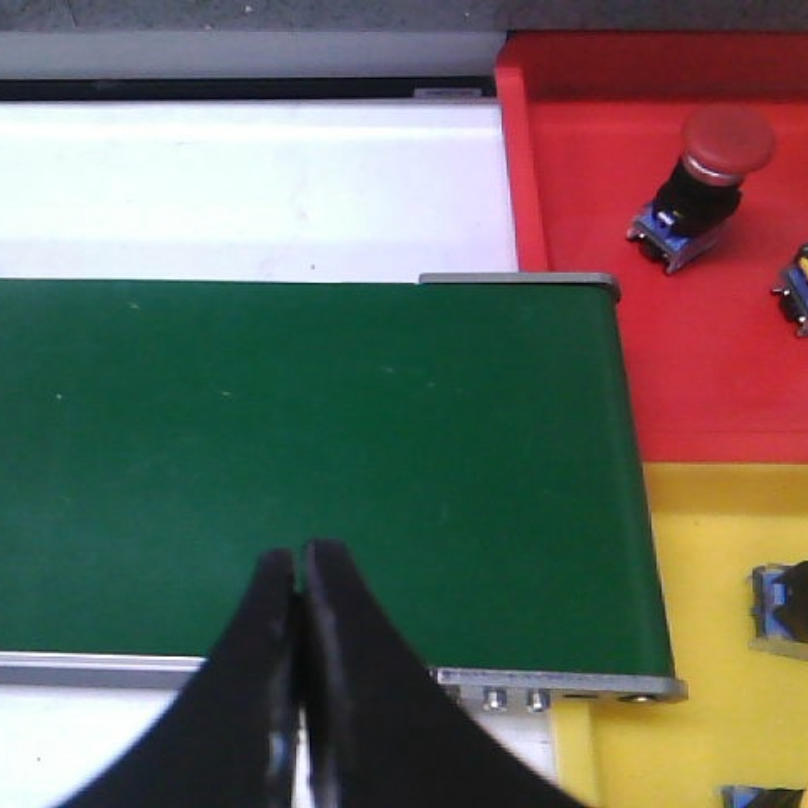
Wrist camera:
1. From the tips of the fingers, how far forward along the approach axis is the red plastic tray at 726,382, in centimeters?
24.5 cm
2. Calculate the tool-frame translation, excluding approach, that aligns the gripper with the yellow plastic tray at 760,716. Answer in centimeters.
16.8 cm to the right, 15.0 cm down
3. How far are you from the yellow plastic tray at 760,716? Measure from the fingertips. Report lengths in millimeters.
267 mm
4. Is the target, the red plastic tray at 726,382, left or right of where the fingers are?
right
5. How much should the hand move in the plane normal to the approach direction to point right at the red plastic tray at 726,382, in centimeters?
18.9 cm to the right, 5.7 cm down
